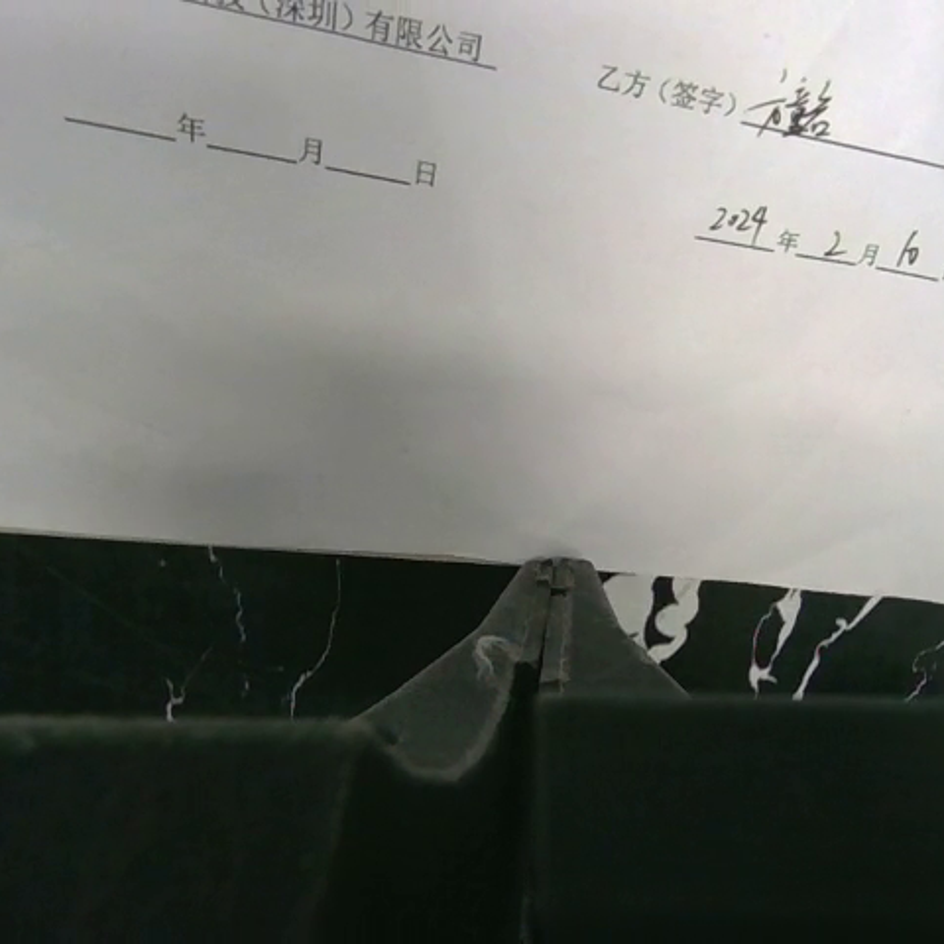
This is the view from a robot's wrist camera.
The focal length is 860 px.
you're the gripper. is the sheet at pixel [655, 286] less than 100 mm from your fingertips? Reply YES or NO.
YES
